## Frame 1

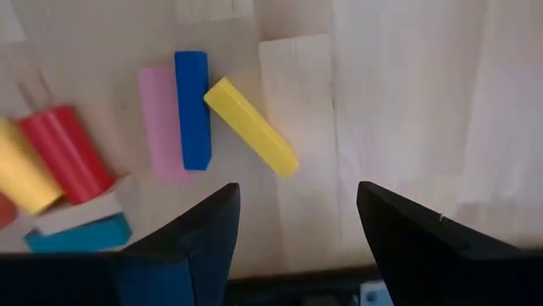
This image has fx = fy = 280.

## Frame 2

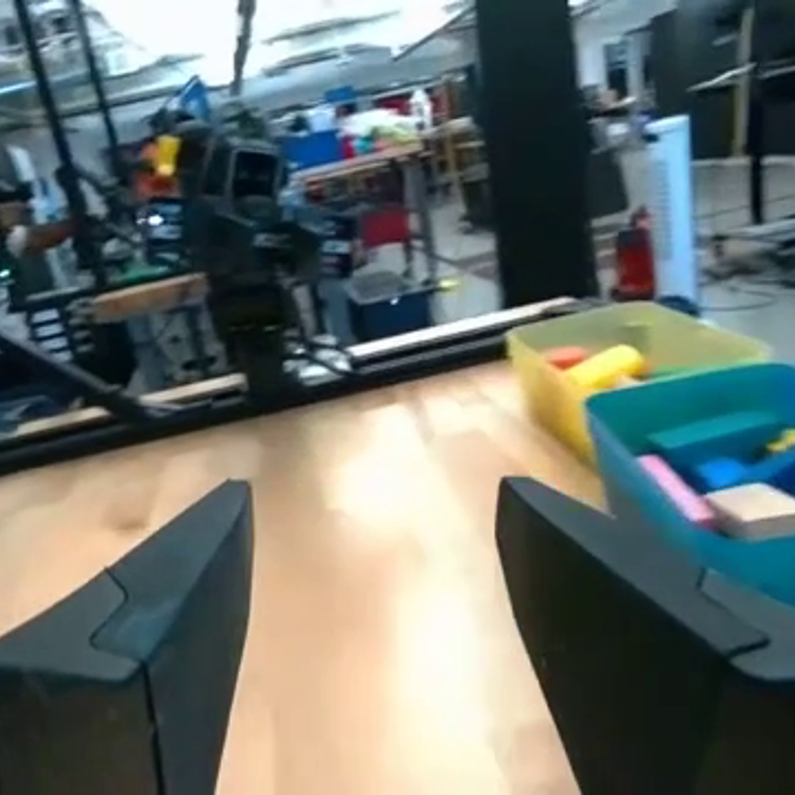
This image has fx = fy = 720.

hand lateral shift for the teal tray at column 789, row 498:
8.4 inches right
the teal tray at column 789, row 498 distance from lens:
12.8 inches
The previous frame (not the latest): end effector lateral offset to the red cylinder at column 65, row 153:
5.4 inches left
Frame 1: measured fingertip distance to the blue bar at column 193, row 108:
3.6 inches
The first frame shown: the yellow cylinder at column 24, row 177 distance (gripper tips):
7.0 inches
